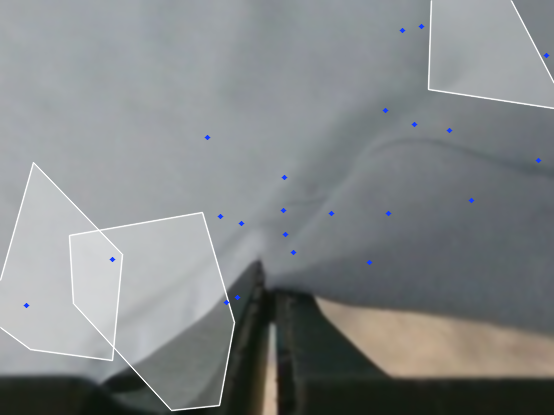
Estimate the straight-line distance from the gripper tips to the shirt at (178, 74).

8.7 centimeters

